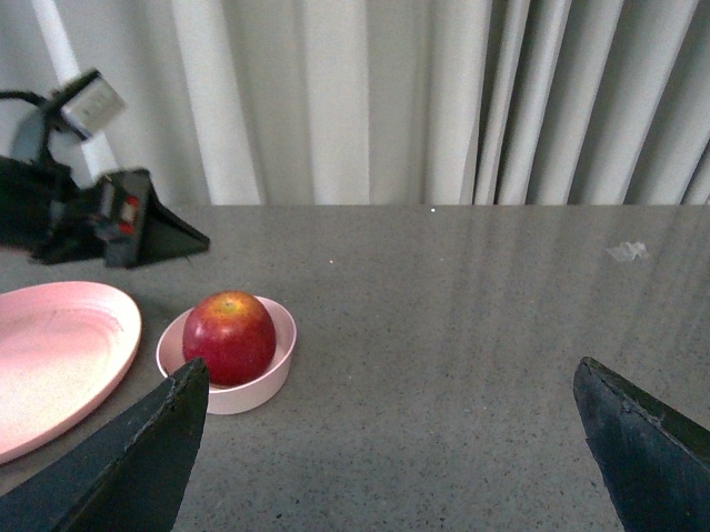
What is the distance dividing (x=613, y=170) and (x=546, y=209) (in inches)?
4.36

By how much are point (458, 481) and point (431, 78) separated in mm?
512

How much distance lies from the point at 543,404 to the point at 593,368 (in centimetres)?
32.0

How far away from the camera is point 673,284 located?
20.79 inches

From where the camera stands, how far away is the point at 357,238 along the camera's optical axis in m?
0.624

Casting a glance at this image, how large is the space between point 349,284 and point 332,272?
0.108ft

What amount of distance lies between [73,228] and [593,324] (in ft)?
1.586

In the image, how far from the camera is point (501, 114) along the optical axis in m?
0.612

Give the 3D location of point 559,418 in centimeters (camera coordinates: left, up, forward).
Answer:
(-17.2, -12.8, 36.7)

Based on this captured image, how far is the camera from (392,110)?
63.5 cm

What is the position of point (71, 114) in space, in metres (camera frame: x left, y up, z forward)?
(0.187, 0.100, 0.290)

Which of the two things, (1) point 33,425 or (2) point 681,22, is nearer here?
(1) point 33,425

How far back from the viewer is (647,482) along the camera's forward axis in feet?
0.257

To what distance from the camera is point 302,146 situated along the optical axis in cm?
68.9

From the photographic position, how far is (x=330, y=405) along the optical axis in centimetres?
37.8

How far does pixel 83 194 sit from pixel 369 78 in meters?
0.425

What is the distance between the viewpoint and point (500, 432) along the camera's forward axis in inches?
14.02

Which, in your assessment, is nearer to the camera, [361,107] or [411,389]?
[411,389]

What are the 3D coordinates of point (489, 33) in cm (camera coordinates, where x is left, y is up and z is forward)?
(-17.3, 29.9, 56.9)

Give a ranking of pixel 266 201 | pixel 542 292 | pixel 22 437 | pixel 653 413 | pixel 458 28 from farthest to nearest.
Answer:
pixel 266 201
pixel 458 28
pixel 542 292
pixel 22 437
pixel 653 413

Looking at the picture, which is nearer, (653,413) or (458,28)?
(653,413)

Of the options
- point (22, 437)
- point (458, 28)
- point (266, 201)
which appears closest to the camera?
point (22, 437)

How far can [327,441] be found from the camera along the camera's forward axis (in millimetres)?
349
